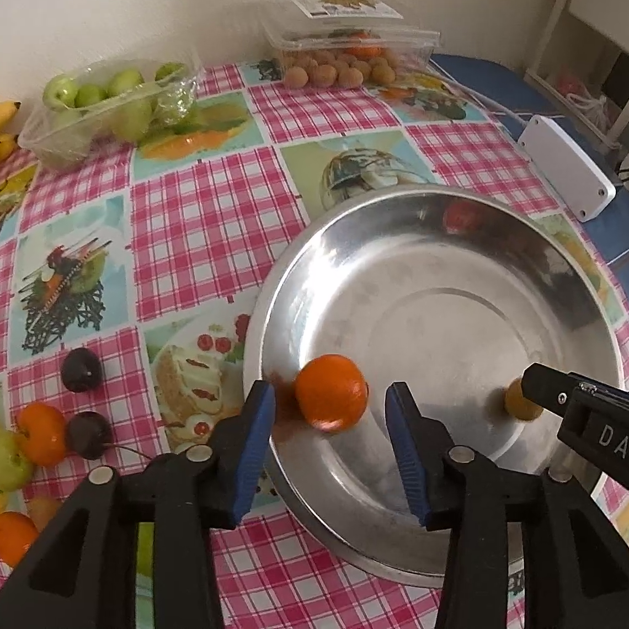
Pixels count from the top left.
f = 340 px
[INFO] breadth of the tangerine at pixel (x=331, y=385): 32 millimeters
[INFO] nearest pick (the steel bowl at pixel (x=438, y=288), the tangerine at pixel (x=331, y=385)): The tangerine
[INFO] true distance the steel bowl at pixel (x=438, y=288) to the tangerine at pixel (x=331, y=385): 103 millimeters
